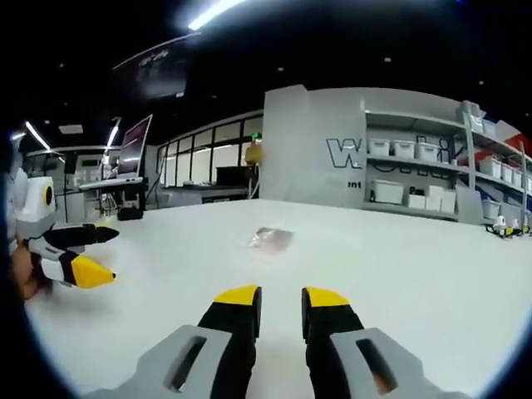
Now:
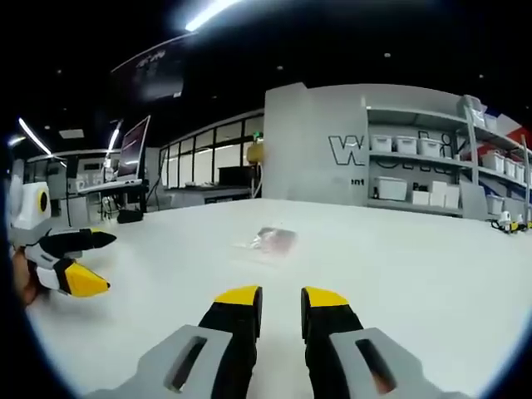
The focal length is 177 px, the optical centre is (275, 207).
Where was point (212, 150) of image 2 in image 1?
[210, 149]
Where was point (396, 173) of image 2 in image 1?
[393, 177]
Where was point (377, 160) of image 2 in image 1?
[375, 164]
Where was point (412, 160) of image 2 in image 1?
[409, 165]
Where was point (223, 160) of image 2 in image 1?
[221, 160]
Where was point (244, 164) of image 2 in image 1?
[242, 164]
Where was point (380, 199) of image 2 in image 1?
[376, 202]
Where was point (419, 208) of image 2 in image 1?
[415, 211]
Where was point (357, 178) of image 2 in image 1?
[353, 181]
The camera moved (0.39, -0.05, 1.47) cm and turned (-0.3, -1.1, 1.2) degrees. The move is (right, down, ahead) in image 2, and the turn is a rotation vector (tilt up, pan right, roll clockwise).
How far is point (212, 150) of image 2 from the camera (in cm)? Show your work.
In image 1: (210, 149)
Lens distortion: too large to triangulate
Estimated depth ≈ 436.6 cm
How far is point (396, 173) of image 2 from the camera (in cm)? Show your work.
In image 1: (393, 177)
Lens distortion: too large to triangulate
Estimated depth ≈ 207.2 cm
